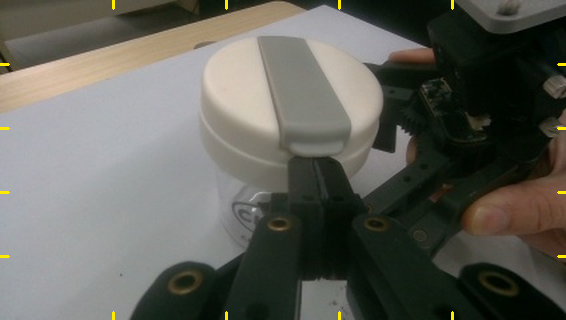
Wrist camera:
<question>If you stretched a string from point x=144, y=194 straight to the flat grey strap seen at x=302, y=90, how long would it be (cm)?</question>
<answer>15.1 centimeters</answer>
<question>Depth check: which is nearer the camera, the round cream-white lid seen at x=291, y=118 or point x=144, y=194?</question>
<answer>the round cream-white lid seen at x=291, y=118</answer>
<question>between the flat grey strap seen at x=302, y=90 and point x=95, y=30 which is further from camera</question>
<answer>point x=95, y=30</answer>
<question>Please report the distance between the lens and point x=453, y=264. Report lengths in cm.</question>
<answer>20.3 centimeters</answer>
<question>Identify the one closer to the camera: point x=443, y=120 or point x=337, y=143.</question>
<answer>point x=337, y=143</answer>
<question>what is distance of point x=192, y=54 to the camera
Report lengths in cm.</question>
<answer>34.9 centimeters</answer>
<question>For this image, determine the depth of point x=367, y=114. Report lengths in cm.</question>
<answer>11.3 centimeters</answer>
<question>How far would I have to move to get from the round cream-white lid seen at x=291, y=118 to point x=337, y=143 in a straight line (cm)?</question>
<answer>2.1 centimeters</answer>
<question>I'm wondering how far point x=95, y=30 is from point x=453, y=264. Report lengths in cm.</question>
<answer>211.9 centimeters</answer>
